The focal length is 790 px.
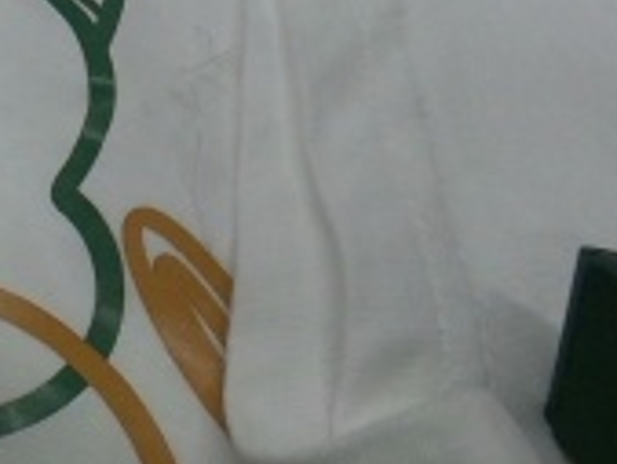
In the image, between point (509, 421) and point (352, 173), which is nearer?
point (509, 421)

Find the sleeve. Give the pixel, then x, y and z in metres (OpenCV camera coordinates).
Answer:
[399,341], at (0.011, 0.014, 0.107)

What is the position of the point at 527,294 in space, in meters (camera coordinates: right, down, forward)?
(0.028, 0.008, 0.113)

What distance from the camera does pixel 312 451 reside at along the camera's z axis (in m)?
0.097

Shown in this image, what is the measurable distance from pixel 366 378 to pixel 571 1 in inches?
3.09

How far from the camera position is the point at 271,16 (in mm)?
132

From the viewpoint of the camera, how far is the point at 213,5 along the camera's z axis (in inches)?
5.15

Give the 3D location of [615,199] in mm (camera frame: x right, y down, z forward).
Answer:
(43, -5, 126)

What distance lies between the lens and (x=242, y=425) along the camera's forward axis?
98 mm

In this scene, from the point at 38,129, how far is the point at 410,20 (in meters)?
0.064

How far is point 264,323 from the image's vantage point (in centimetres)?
10.5

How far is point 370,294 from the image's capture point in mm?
110

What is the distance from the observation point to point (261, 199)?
115mm

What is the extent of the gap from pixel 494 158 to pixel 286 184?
0.032 m

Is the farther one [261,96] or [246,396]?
[261,96]

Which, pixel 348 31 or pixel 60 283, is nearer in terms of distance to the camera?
pixel 60 283

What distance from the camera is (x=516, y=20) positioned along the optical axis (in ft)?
0.460

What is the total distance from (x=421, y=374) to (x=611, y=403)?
25 millimetres
